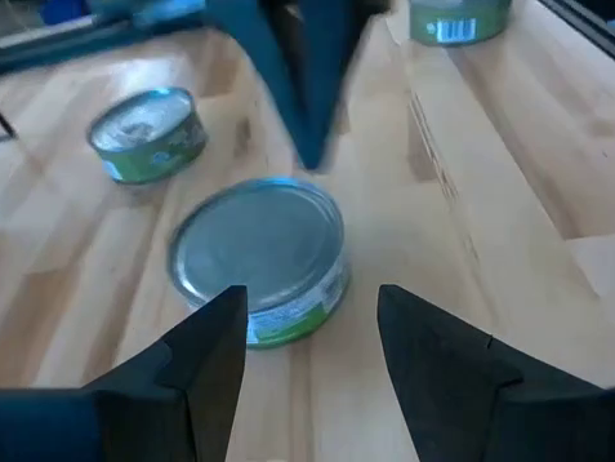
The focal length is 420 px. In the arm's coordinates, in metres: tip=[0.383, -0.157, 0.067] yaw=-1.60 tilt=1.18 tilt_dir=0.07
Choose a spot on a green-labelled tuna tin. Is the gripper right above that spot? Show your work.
Green-labelled tuna tin: pixel (258, 240)
Where the gripper would land: (349, 424)
Error right in the image ~ -0.029 m
Error up in the image ~ 0.068 m
Image right, in the arm's axes = (cos(yaw), sin(yaw)) = (cos(-1.60), sin(-1.60)) = (-0.029, -1.000)
Image up, in the arm's axes = (-sin(yaw), cos(yaw)) = (1.000, -0.029)
Move = error right * image right + error up * image up = -0.029 * (-0.029, -1.000) + 0.068 * (1.000, -0.029) = (0.069, 0.027) m
Target = tip + move = (0.383, -0.157) + (0.069, 0.027) = (0.452, -0.130) m
Length of the move = sqrt(0.069**2 + 0.027**2) = 0.074 m
Lined up (within 0.02 m)? 0.074 >= 0.02, so no
